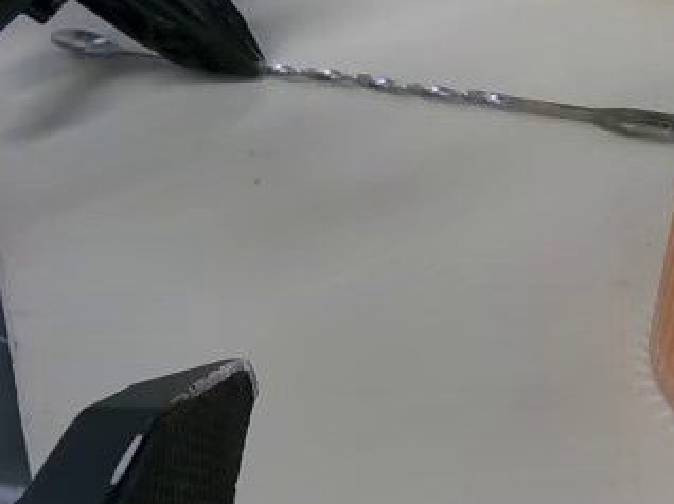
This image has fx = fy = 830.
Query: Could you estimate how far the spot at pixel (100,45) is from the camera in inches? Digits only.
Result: 14.1
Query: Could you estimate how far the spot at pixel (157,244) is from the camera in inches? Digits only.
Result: 10.9
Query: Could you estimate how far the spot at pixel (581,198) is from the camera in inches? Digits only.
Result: 10.4
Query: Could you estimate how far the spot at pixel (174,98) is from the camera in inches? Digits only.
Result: 13.0
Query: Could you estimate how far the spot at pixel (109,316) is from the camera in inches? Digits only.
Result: 10.2
